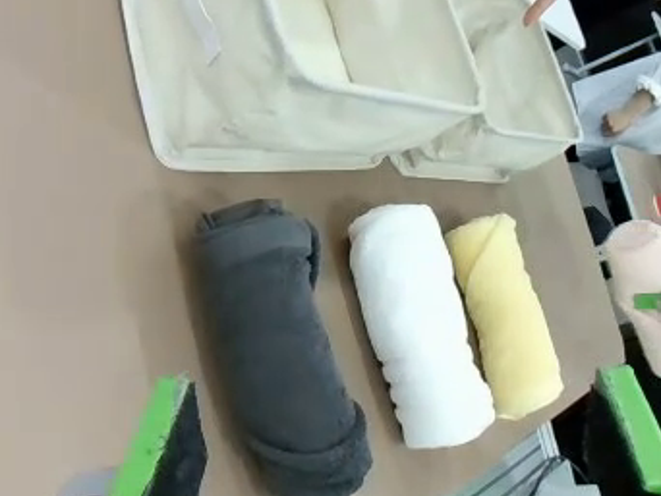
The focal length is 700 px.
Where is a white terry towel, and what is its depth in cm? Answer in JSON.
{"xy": [401, 263], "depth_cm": 57.2}
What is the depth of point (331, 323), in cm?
56.6
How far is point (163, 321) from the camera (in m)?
0.43
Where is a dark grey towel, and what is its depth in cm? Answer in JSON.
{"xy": [302, 425], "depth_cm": 41.8}
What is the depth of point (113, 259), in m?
0.42
